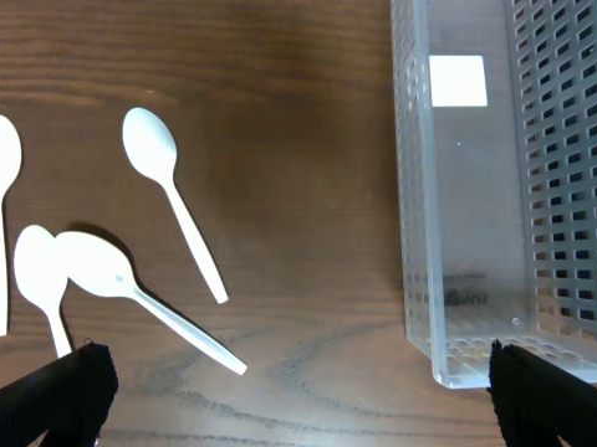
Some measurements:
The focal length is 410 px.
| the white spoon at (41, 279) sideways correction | Left 19.0 centimetres |
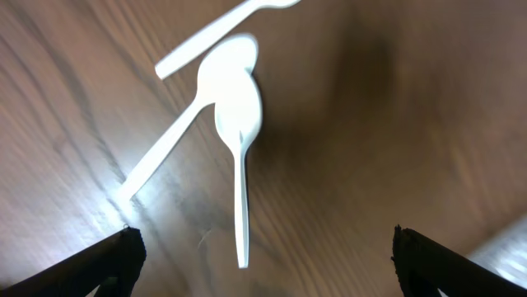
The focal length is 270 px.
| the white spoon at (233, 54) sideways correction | Left 2.6 centimetres |
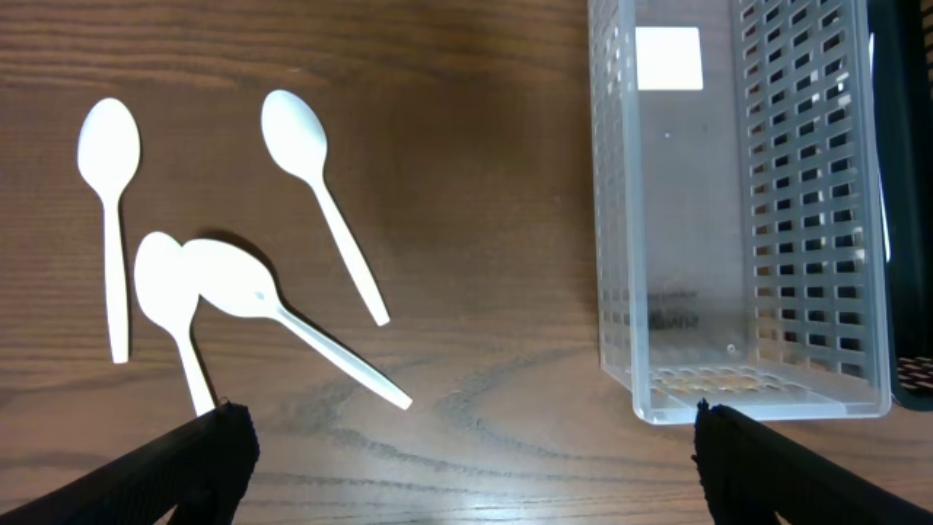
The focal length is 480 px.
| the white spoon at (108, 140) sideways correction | Left 23.1 centimetres |
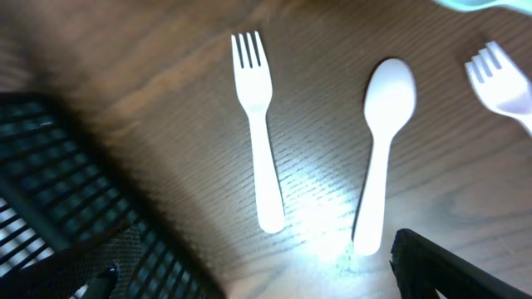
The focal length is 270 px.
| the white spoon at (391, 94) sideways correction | Right 8.9 centimetres |
